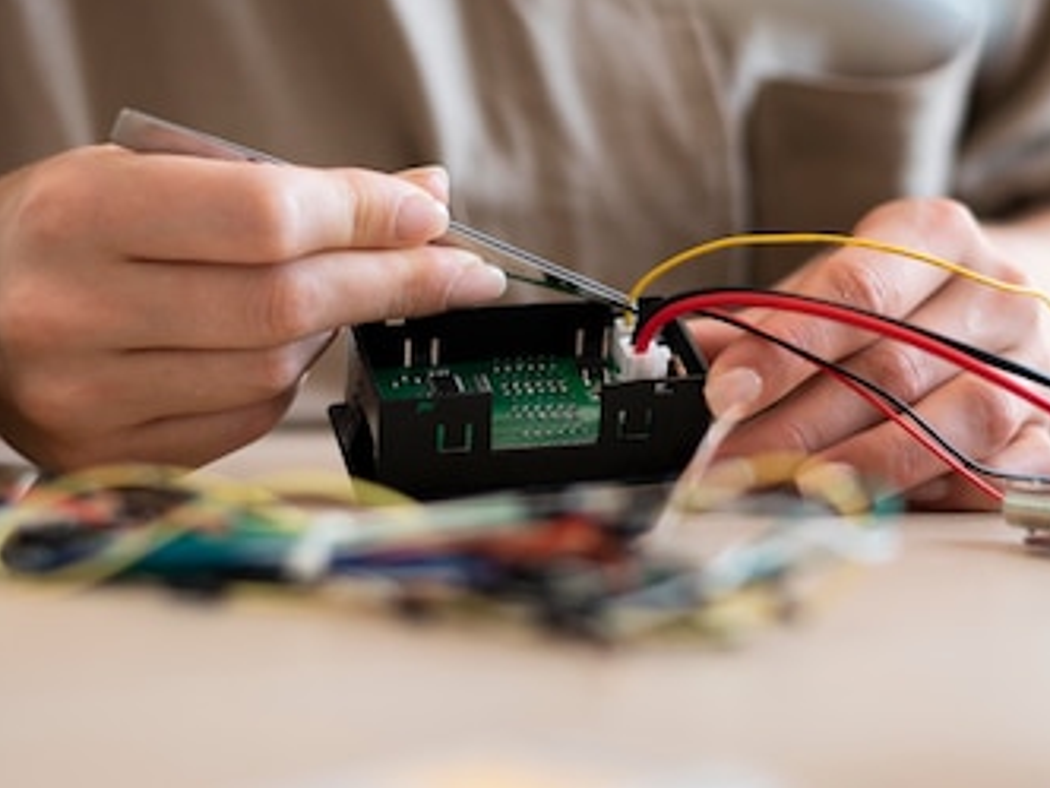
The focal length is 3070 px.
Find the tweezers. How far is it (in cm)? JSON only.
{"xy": [460, 235], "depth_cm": 70.1}
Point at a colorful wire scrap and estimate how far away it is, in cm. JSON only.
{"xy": [438, 549], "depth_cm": 57.9}
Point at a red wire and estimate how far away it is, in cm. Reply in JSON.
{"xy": [906, 340], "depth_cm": 69.3}
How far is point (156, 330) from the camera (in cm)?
69.5
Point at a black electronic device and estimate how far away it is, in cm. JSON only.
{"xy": [517, 400], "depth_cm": 67.8}
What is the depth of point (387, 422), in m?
0.66
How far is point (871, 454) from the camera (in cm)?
69.2
